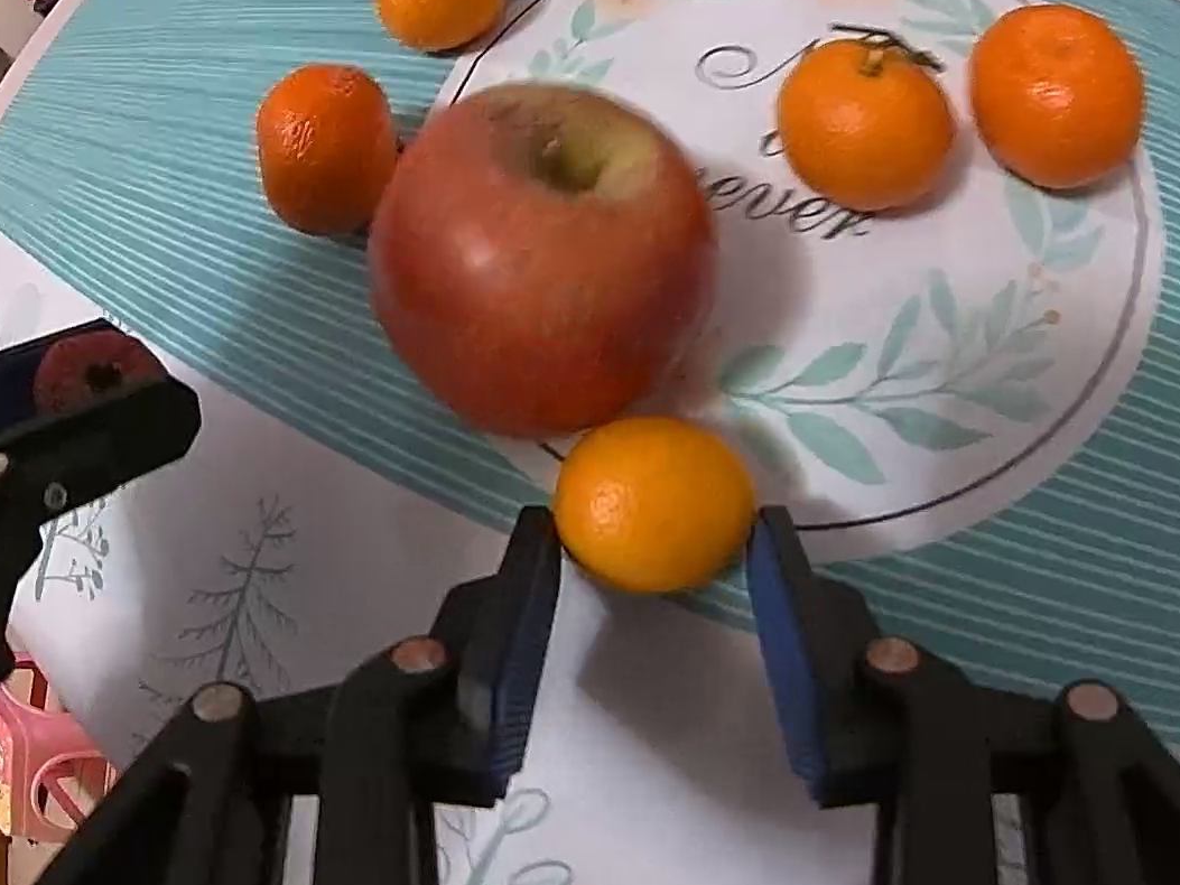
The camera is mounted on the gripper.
For the big red apple at pixel (540, 235), the width is 2.4 inches.
